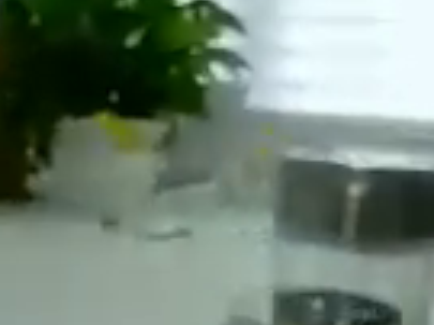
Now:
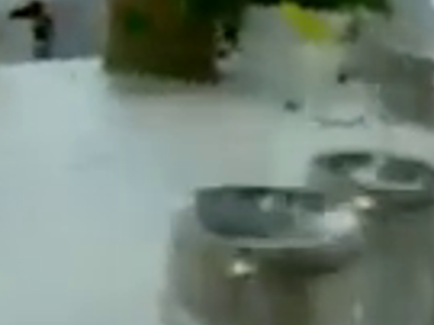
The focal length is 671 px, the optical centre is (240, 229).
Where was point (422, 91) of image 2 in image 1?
[333, 204]
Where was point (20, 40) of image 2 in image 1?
out of view
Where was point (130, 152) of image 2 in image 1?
out of view
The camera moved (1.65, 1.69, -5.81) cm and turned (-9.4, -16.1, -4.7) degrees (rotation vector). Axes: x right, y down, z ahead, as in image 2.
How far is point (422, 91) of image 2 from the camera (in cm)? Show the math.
Same point in image 1: (333, 204)
Lens distortion: too large to triangulate
Depth by eye ~ 23.3 cm
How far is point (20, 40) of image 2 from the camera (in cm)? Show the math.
Same point in image 1: out of view, so can't triangulate
Depth by eye ~ 312.5 cm
